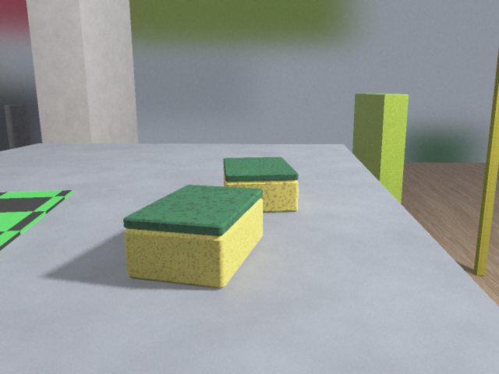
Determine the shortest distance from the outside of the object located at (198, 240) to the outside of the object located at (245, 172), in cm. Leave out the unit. 4.8
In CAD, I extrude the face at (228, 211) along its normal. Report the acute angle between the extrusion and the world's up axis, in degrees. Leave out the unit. 0
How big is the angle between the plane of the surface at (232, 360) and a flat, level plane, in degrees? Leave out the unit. 0
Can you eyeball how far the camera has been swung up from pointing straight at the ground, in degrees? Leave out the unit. 77
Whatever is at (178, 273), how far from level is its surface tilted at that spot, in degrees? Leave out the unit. 90
